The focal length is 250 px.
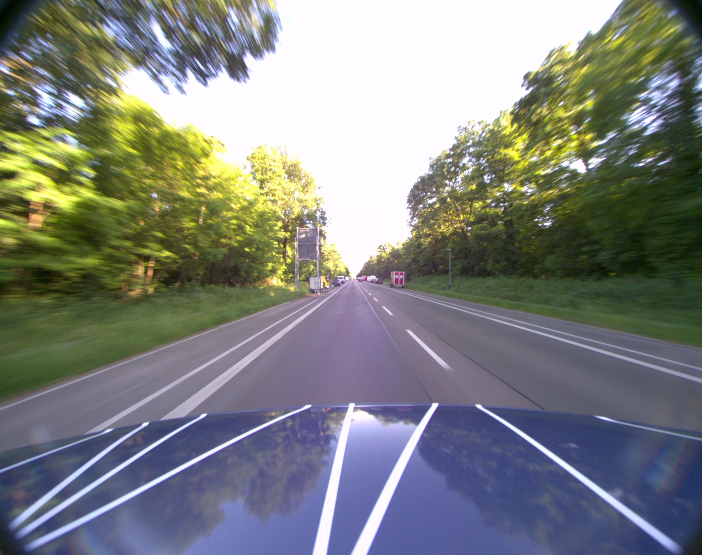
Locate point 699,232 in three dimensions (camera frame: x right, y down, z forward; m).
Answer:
(15.18, -2.08, 10.79)

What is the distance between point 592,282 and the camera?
14654mm

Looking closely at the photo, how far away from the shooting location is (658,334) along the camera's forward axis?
6.85 metres

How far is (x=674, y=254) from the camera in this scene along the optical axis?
11747 mm

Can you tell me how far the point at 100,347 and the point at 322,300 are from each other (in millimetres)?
13776

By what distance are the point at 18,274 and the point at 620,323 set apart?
2152cm

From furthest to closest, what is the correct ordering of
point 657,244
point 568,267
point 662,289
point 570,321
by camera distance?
point 568,267 → point 657,244 → point 662,289 → point 570,321

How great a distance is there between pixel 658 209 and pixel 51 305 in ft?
88.1

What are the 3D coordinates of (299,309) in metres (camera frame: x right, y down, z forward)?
(-2.99, 1.64, 14.07)

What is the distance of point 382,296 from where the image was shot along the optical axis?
20.4 m

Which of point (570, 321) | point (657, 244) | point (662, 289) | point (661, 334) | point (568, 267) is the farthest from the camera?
point (568, 267)

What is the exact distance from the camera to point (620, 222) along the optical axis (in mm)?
13560

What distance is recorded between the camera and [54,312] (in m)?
9.79

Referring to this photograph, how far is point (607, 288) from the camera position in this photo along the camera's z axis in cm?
1243

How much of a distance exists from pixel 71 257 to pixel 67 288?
114 inches

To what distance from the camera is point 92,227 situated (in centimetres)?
928

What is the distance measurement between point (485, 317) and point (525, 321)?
4.48 feet

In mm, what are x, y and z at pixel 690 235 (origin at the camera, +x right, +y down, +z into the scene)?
(14704, -1924, 10709)

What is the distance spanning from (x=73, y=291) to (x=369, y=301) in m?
14.6

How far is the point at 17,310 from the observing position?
8.65 m

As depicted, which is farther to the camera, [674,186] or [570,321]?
[674,186]

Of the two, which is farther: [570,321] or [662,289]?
[662,289]

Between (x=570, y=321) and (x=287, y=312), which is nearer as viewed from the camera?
(x=570, y=321)
